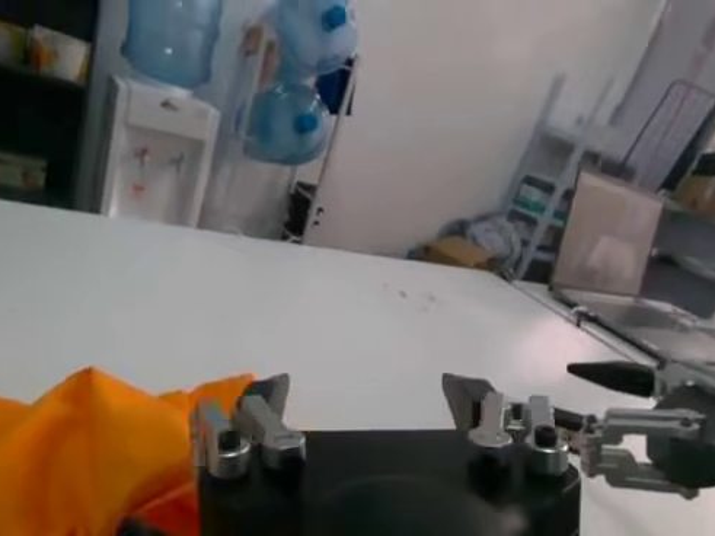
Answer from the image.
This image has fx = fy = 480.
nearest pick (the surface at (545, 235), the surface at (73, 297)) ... The surface at (73, 297)
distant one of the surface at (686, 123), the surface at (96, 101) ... The surface at (686, 123)
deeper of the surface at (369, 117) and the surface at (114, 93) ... The surface at (369, 117)
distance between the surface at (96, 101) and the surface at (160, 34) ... 0.3 meters
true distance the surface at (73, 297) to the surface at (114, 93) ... 1.2 meters
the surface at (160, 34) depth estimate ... 1.4 meters
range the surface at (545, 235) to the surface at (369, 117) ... 1.2 meters
